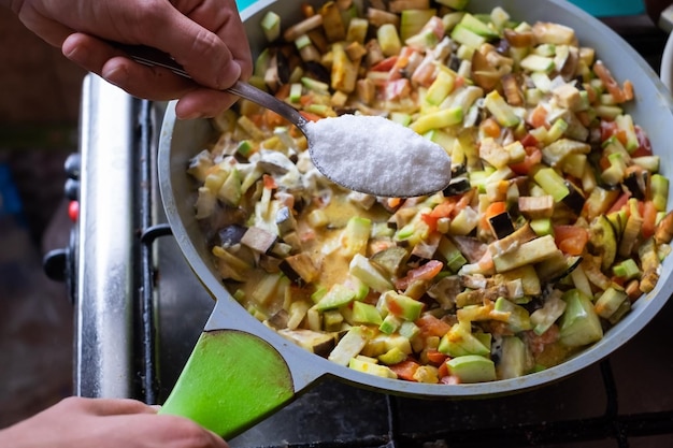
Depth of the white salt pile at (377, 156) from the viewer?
19.7 inches.

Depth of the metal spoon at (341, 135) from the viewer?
19.8 inches.

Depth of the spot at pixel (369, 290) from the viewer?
20.1 inches.

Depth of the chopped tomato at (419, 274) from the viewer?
20.0 inches.

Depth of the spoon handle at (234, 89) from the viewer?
19.3 inches.

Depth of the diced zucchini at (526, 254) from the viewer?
19.7 inches.

